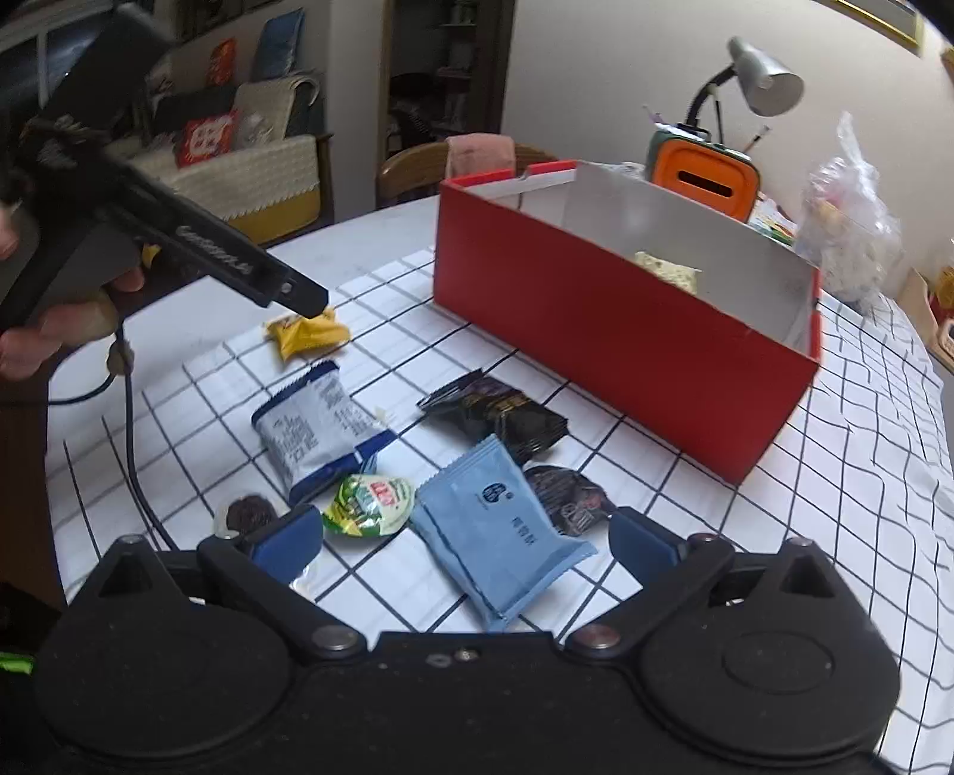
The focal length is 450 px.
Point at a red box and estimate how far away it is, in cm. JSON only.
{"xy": [626, 346], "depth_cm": 26.1}
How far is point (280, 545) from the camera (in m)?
0.098
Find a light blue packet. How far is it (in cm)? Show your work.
Location: (498, 531)
Edges: (446, 572), (535, 495)
Size in the image = sqrt((535 - 446)^2 + (572 - 495)^2) = 118 px
Real size ≈ 5.4 cm
Depth = focal length * real size / size in the image = 450 * 5.4 / 118 = 20.6 cm
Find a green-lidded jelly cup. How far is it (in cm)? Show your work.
Location: (370, 504)
Edges: (330, 504), (412, 508)
Size in the image = sqrt((412 - 330)^2 + (508 - 504)^2) = 82 px
Real size ≈ 4.1 cm
Depth = focal length * real size / size in the image = 450 * 4.1 / 82 = 22.5 cm
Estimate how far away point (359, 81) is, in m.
1.677
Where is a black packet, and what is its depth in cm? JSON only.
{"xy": [498, 415], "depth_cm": 23.8}
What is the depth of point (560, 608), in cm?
19.4
